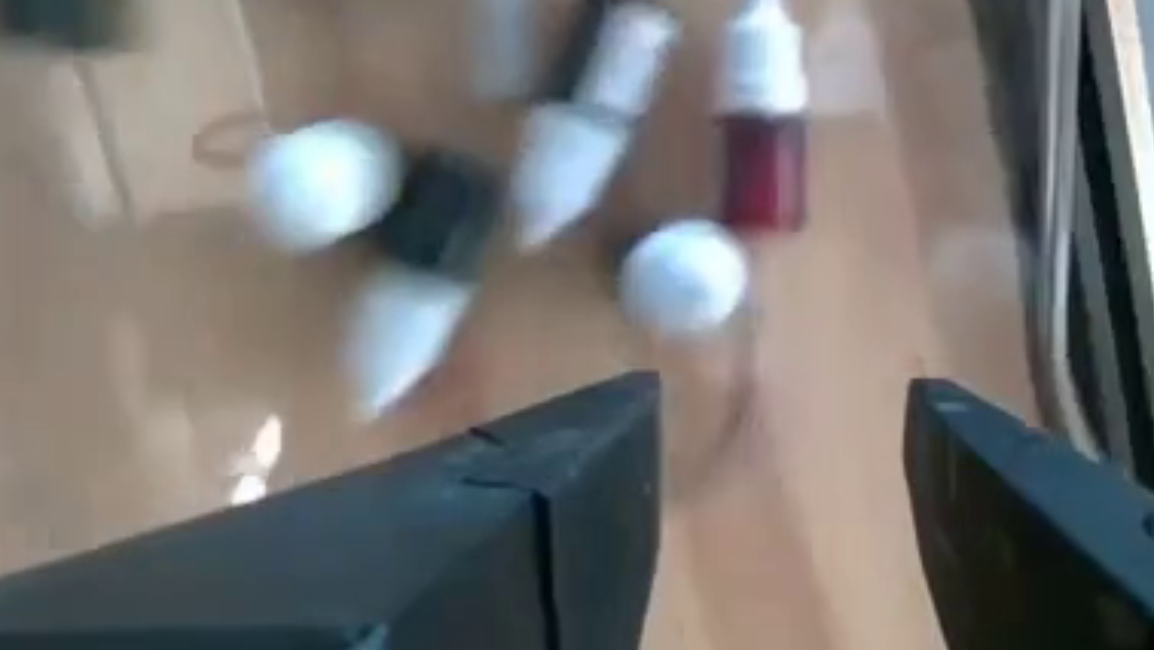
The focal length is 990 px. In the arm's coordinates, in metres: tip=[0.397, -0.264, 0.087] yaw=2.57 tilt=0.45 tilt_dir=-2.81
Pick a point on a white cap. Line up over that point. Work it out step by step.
White cap: pixel (328, 169)
Going straight down, the gripper lands at: (626, 333)
Error right in the image: about -0.054 m
Error up in the image: about 0.030 m
Image right, in the arm's axes = (cos(yaw), sin(yaw)) = (cos(2.57), sin(2.57)) = (-0.841, 0.541)
Image up, in the arm's axes = (-sin(yaw), cos(yaw)) = (-0.541, -0.841)
Move = error right * image right + error up * image up = -0.054 * (-0.841, 0.541) + 0.030 * (-0.541, -0.841) = (0.029, -0.054) m
Goal = tip + move = (0.397, -0.264) + (0.029, -0.054) = (0.426, -0.318) m
Distance to move = sqrt(0.029^2 + (-0.054)^2) = 0.061 m
Lined up already (within 0.02 m)? 0.061 >= 0.02, so no
